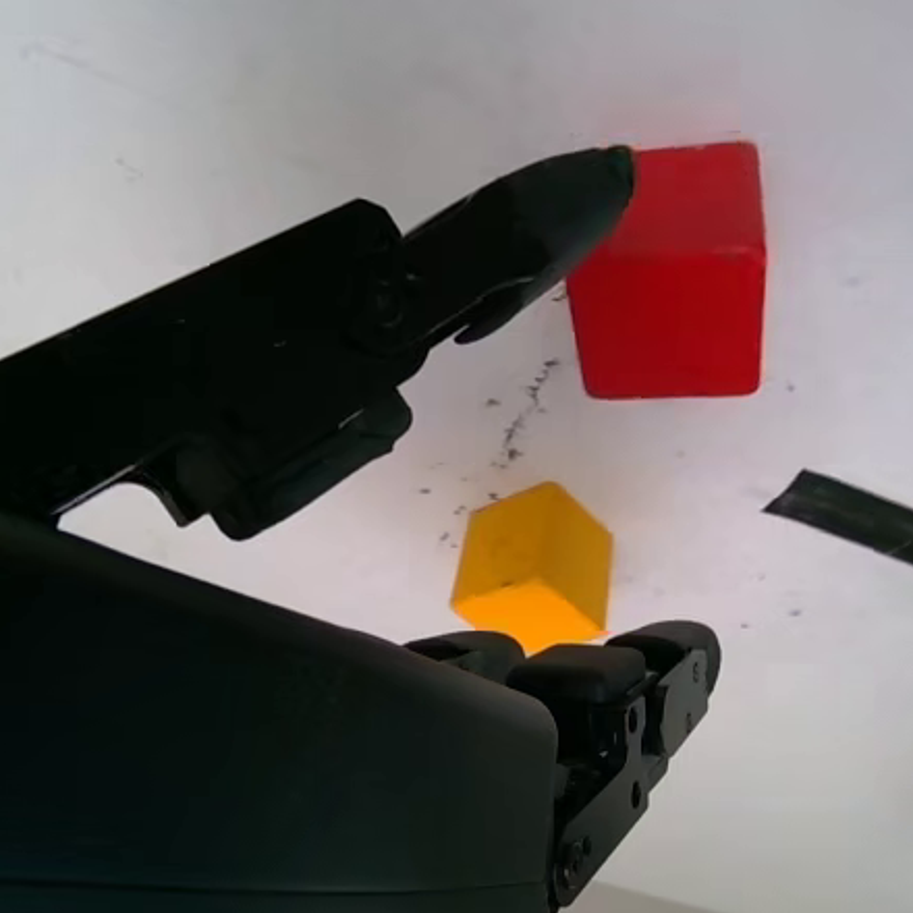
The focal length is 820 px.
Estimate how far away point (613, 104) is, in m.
0.216
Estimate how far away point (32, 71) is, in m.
0.242
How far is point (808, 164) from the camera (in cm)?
21.8
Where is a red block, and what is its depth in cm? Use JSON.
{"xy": [673, 270], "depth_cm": 19.6}
